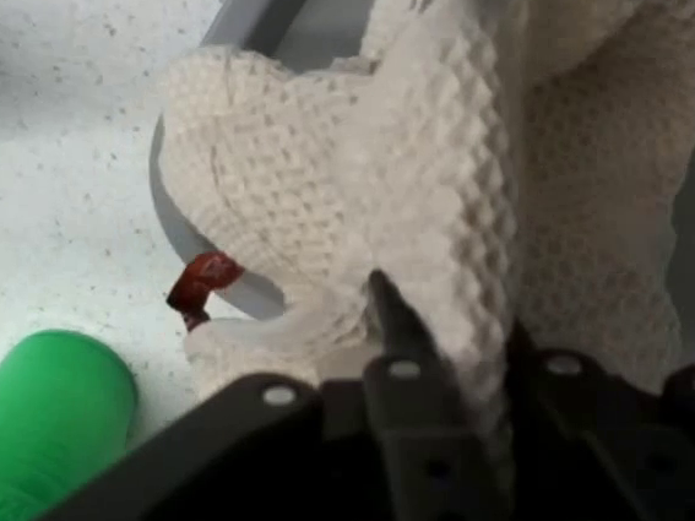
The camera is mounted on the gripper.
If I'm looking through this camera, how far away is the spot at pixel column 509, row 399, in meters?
0.134 meters
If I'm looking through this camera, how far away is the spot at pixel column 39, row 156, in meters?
0.310 meters
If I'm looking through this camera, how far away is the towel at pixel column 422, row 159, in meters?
0.144 meters
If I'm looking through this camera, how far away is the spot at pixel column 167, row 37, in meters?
0.278 meters
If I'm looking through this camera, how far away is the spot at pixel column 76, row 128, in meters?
0.302 meters
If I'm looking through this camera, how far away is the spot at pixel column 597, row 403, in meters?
0.118 meters
